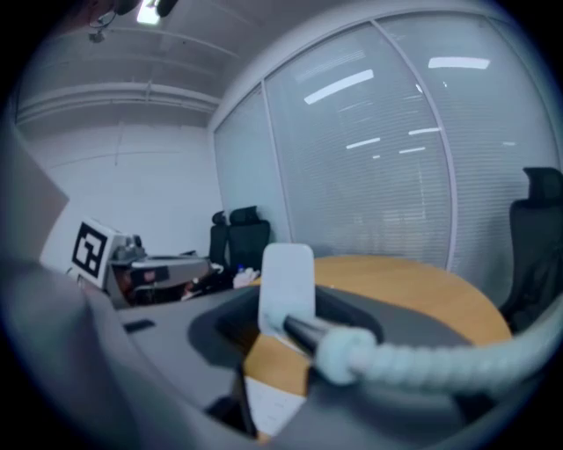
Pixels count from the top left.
depth order the spot at column 197, row 264 vs the spot at column 287, row 100 - farther	The spot at column 287, row 100
the spot at column 207, row 216 depth	171 cm
nearer of the spot at column 225, row 118 and the spot at column 355, row 185	The spot at column 355, row 185
less depth (the spot at column 263, row 119 vs the spot at column 391, row 204)	The spot at column 391, row 204
spatial distance the spot at column 391, row 204 to the spot at column 355, row 185	22 cm
